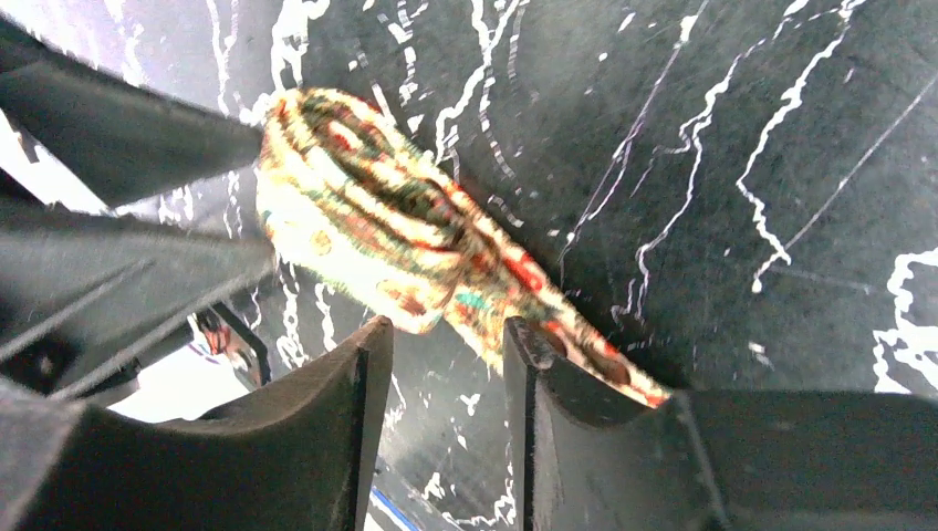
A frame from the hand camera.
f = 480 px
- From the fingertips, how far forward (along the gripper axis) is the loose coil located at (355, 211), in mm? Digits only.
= 20
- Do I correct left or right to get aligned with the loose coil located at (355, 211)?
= left
